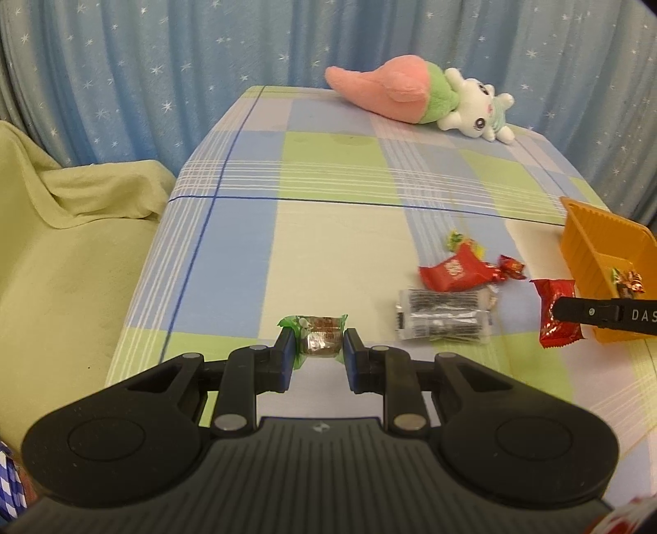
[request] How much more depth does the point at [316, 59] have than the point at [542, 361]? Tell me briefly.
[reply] Just about 0.401 m.
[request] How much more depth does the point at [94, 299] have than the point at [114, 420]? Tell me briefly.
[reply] Just about 0.546 m.
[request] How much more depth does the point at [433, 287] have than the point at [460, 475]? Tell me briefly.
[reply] Just about 0.225 m.
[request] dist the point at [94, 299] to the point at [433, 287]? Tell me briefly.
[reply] Approximately 0.740 m.
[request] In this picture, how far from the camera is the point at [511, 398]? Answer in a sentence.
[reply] It's about 0.060 m away.
